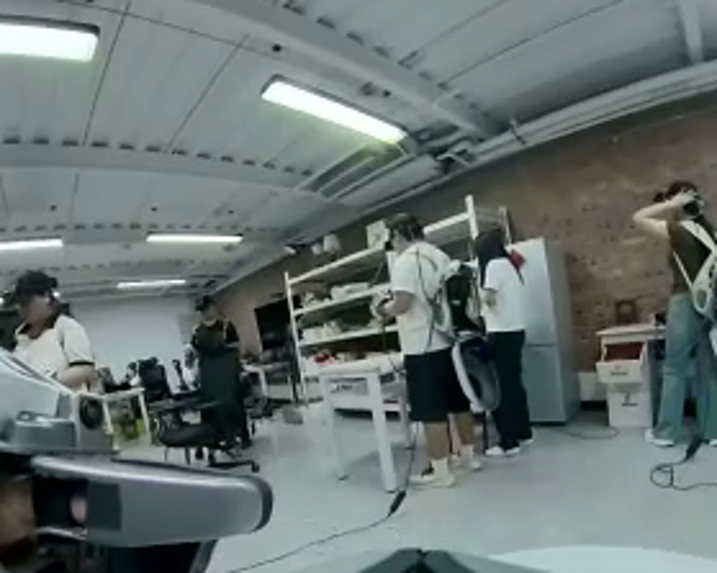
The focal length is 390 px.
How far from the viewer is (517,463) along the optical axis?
2152mm

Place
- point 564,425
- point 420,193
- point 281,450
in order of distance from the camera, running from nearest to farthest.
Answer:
1. point 564,425
2. point 281,450
3. point 420,193

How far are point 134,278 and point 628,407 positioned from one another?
6.756 m

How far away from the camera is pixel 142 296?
6.358 metres

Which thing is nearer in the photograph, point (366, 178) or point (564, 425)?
point (564, 425)

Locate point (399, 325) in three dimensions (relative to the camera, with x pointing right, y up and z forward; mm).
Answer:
(237, -222, 2269)

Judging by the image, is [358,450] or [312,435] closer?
[358,450]

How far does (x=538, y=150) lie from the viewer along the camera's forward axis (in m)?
3.463

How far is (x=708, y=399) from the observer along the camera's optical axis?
1668 mm

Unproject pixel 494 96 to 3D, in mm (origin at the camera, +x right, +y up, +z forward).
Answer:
(1154, 1744, 3280)

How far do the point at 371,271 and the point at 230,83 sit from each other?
2.562 metres

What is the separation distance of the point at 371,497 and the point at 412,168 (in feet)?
10.544

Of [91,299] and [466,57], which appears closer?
[466,57]

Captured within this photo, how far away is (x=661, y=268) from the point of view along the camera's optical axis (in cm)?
262.0

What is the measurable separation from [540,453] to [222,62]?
3.441m

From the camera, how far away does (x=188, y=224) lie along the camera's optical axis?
5.554 metres

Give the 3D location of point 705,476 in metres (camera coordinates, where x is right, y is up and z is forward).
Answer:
(1.734, -0.904, 1.326)

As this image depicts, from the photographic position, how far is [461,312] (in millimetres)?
2145

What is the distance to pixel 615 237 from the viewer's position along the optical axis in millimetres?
2925

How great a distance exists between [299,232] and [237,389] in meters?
3.081

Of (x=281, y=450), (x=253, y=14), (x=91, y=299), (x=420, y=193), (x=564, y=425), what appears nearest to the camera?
(x=253, y=14)

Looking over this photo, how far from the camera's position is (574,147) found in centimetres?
320.1

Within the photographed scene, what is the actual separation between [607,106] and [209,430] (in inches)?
157.99
